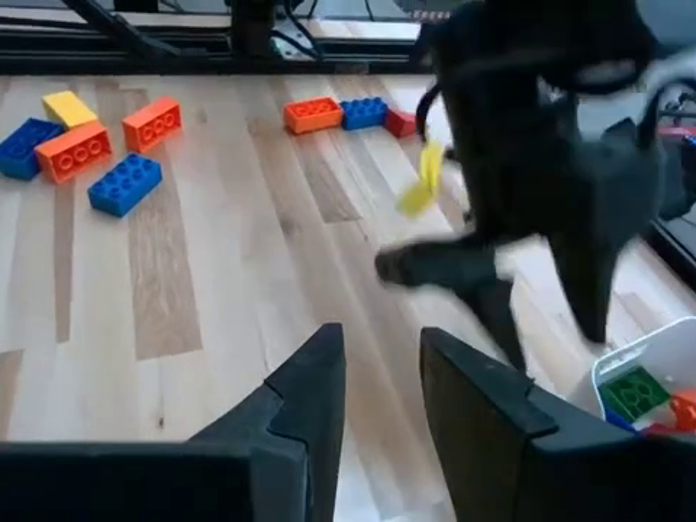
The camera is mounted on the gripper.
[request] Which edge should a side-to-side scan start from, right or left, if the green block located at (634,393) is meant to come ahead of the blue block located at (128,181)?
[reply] right
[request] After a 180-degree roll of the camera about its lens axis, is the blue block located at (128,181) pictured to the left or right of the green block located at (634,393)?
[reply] right
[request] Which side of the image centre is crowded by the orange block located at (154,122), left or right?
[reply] left
